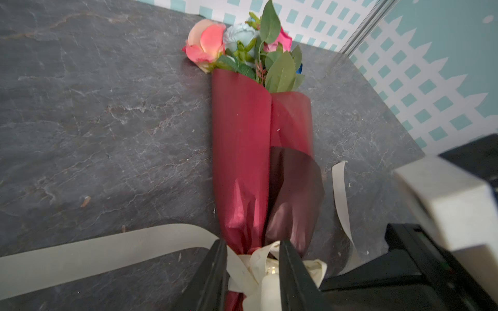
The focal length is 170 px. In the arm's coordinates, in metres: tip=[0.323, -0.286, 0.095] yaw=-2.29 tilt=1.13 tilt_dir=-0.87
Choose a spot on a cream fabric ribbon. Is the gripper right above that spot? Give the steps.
Cream fabric ribbon: at (111, 247)
Spot straight below the gripper: (233, 261)
Offset right in the picture ≈ -0.094 m
Offset up in the picture ≈ 0.012 m
Picture right, in the arm's axes = (cos(yaw), sin(yaw)) = (cos(-2.29), sin(-2.29)) = (-0.659, -0.752)
Picture up, in the arm's axes = (-sin(yaw), cos(yaw)) = (0.752, -0.659)
Move = offset right × picture right + offset up × picture up = -0.094 × (-0.659, -0.752) + 0.012 × (0.752, -0.659) = (0.071, 0.063) m
New position = tip + move = (0.323, -0.286) + (0.071, 0.063) = (0.394, -0.223) m
Length of the move = √(0.071² + 0.063²) = 0.095 m
Lined up (within 0.02 m)? 0.095 ≥ 0.02, so no
